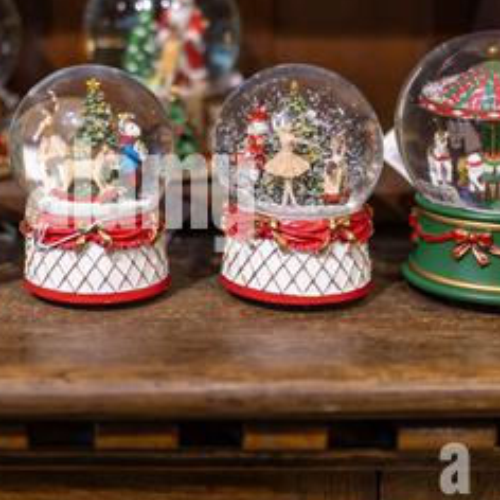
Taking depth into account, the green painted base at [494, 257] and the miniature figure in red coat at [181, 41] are 30 cm apart.
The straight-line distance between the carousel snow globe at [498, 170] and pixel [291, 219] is 11 cm.
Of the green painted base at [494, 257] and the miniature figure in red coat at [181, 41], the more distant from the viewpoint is the miniature figure in red coat.
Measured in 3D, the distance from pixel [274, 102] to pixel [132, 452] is 21 cm.
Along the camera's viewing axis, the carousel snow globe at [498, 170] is 101 cm out.
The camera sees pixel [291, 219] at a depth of 100 cm.
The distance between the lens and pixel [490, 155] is 101 cm.
